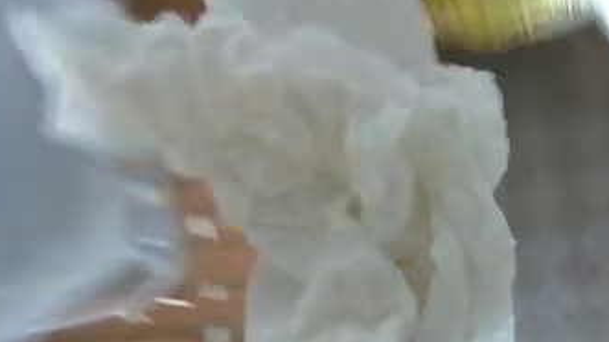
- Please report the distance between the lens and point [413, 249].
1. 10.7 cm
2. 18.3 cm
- 1
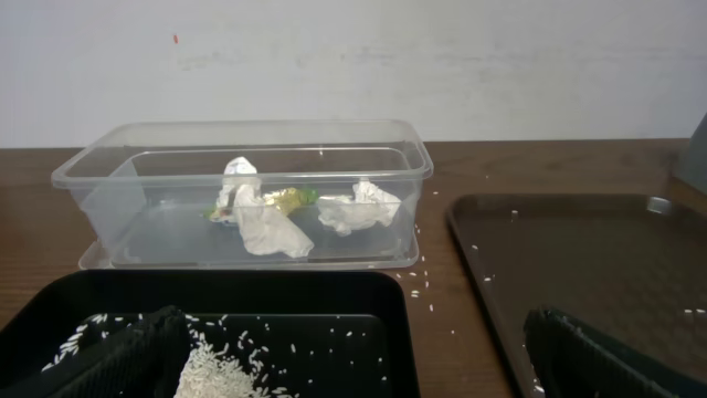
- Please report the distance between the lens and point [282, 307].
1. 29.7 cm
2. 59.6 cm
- 1
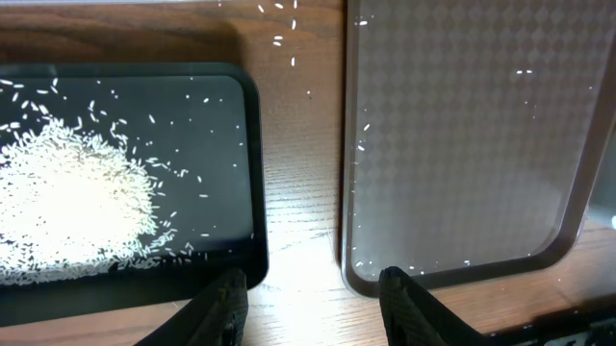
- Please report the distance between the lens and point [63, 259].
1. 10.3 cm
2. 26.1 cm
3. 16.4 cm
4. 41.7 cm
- 2
